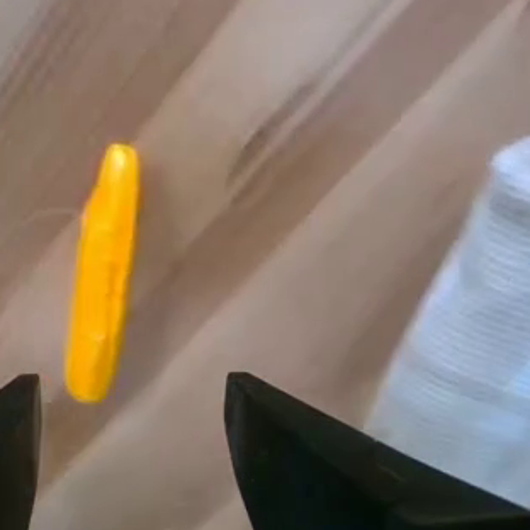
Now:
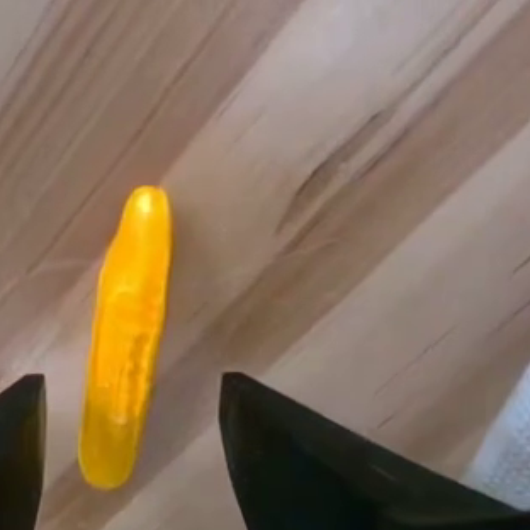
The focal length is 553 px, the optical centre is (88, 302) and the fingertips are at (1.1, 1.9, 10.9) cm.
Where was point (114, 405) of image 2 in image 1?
[95, 324]
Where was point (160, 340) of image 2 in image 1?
[132, 269]
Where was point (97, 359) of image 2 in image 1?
[81, 287]
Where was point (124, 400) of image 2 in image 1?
[103, 319]
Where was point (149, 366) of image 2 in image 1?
[123, 290]
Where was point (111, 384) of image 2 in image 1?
[92, 307]
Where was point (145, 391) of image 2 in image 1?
[121, 311]
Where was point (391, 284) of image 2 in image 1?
[322, 228]
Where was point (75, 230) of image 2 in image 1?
[62, 183]
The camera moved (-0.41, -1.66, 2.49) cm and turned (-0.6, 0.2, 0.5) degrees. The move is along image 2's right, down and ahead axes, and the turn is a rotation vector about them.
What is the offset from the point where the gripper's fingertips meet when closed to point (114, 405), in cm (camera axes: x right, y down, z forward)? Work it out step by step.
In image 1: (95, 324)
Lens distortion: small
Without the rotation = (95, 324) rotated by (0.6, -0.2, -0.5) degrees = (93, 318)
Parallax in y = 318 − 405 = -87 px
Pixels from centre = 318 − 302 = 16 px
Depth = (focal length × move down − pixels from centre × move ahead) ÷ parallax = (553 × (-1.66) − 16 × 2.49) ÷ (-87) = (-917.98 − 39.84) ÷ (-87) = -957.82 ÷ (-87) = 11.0 cm
Right of the camera = (x − centre x) × depth ÷ focal length = (114 − 88) × 11.0 ÷ 553 = 0.5 cm
Down from the camera = (y − centre y) × depth ÷ focal length = (405 − 302) × 11.0 ÷ 553 = 2.0 cm
Offset = (right, down, depth) − fingertips = (0.5, 2.0, 11.0) − (1.1, 1.9, 10.9) = (-0.6, 0.1, 0.1) cm
Between the fingers? yes
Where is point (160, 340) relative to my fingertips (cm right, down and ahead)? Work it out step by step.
In image 1: (132, 269)
Lens distortion: small
Without the rotation = (132, 269) rotated by (0.6, -0.2, -0.5) degrees = (130, 263)
Parallax in y = 263 − 340 = -77 px
Pixels from centre = 263 − 302 = -39 px
Depth = (focal length × move down − pixels from centre × move ahead) ÷ parallax = (553 × (-1.66) − (-39) × 2.49) ÷ (-77) = (-917.98 − (-97.11)) ÷ (-77) = -820.87 ÷ (-77) = 10.7 cm
Right of the camera = (x − centre x) × depth ÷ focal length = (160 − 88) × 10.7 ÷ 553 = 1.4 cm
Down from the camera = (y − centre y) × depth ÷ focal length = (340 − 302) × 10.7 ÷ 553 = 0.7 cm
Offset = (right, down, depth) − fingertips = (1.4, 0.7, 10.7) − (1.1, 1.9, 10.9) = (0.3, -1.2, -0.2) cm
Between the fingers? maybe
